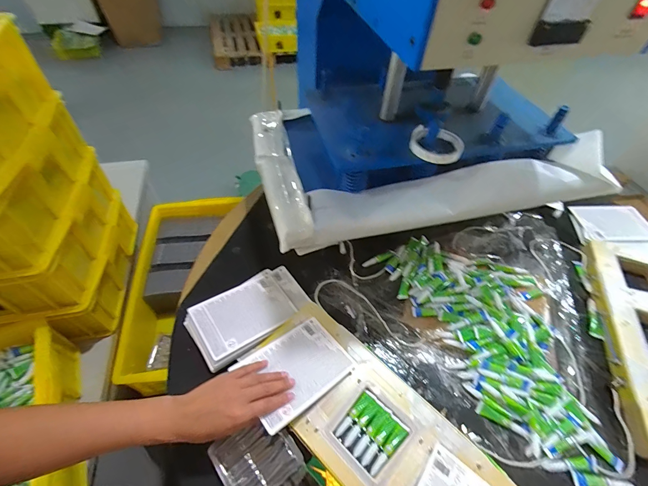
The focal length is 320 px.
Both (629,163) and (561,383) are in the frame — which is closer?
(561,383)

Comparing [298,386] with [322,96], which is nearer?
[298,386]

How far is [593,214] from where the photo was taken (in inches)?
31.50

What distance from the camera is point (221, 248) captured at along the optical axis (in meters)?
0.71

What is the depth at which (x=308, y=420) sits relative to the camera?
0.47m

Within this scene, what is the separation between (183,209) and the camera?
104.5cm

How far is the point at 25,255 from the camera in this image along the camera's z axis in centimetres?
54.2

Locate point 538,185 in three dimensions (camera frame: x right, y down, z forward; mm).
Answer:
(415, -112, 611)

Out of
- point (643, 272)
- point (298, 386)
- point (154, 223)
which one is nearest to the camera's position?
point (298, 386)

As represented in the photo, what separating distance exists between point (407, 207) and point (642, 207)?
2058mm

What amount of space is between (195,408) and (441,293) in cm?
46.3

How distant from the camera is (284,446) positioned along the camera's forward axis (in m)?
0.47

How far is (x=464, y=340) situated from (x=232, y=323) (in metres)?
0.42

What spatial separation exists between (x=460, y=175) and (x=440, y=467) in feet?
1.55

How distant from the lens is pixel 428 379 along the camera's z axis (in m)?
0.55

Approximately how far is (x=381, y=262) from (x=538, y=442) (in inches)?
15.42

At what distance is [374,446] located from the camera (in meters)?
0.46

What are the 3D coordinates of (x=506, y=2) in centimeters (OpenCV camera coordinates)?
(19.8, -26.2, 34.4)

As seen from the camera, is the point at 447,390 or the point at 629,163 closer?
the point at 447,390

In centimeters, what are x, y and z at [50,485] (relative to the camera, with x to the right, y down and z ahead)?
(-41.5, 36.8, 47.9)

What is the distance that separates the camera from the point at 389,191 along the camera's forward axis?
597mm

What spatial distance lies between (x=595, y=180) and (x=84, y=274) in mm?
1059

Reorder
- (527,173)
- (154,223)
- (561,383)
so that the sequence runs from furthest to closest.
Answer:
(154,223) → (527,173) → (561,383)
